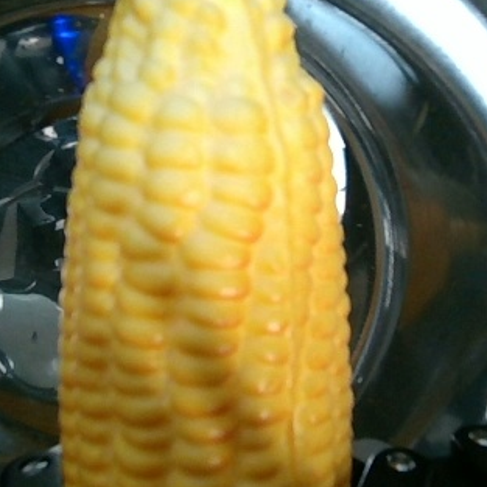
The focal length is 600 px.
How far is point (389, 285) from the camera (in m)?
0.190
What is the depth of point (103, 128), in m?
0.088
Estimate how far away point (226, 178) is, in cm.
8.6
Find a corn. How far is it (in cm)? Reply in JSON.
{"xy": [206, 395], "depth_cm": 8.5}
